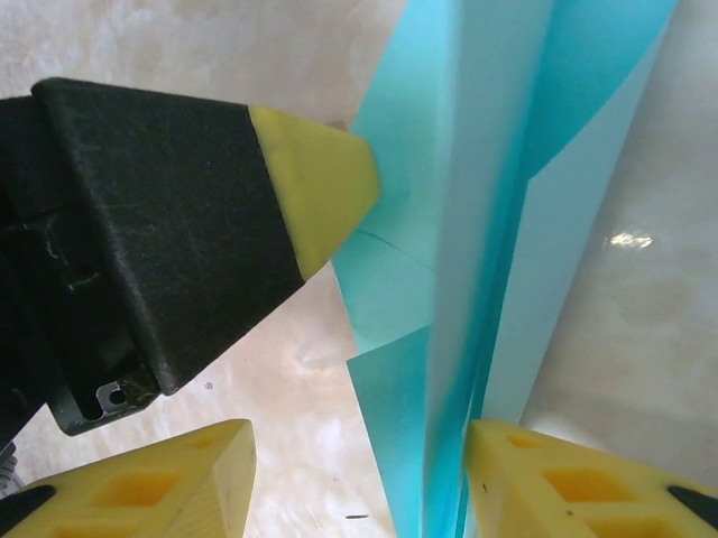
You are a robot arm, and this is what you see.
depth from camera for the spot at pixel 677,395 8.6 centimetres
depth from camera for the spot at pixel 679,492 6.2 centimetres
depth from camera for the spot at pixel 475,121 9.6 centimetres
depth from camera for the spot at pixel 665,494 6.1 centimetres
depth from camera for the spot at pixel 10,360 7.1 centimetres
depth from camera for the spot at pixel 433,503 11.4 centimetres
